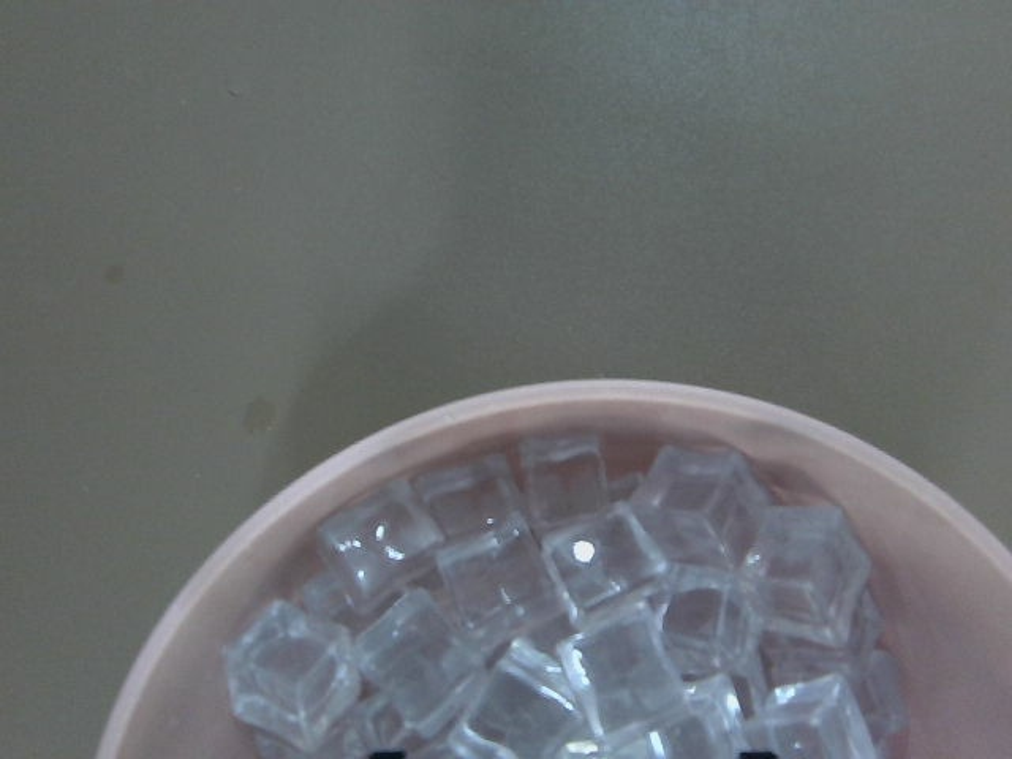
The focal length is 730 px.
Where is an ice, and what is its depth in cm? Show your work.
Position in the image: (293, 675)
Opposite edges: (234, 643), (352, 705)
Apparent size = √((352 - 234)² + (705 - 643)²) = 133 px
True size ≈ 3.1 cm
Depth = focal length · true size / apparent size = 730 · 3.1 / 133 = 17.0 cm
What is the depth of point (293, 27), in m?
0.236
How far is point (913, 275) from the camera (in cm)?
23.5
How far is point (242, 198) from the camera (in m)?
0.236
